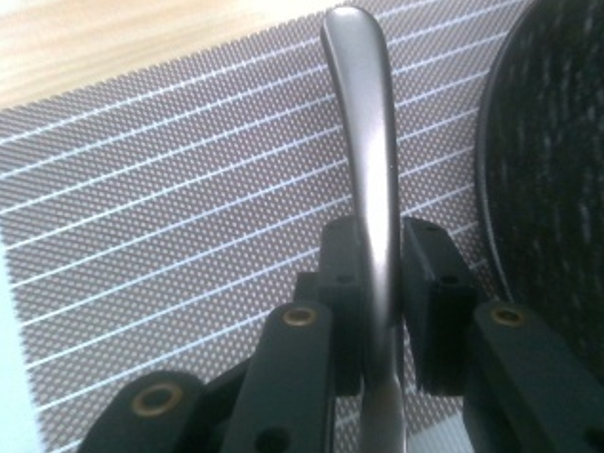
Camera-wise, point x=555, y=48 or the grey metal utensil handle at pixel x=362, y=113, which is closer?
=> grey metal utensil handle at pixel x=362, y=113
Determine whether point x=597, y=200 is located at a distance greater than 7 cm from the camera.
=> Yes.
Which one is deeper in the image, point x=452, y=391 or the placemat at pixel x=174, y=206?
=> placemat at pixel x=174, y=206
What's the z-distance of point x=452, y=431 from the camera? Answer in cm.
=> 11.7
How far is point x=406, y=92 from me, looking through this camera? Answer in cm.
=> 14.9
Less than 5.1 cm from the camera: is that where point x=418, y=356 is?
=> No.
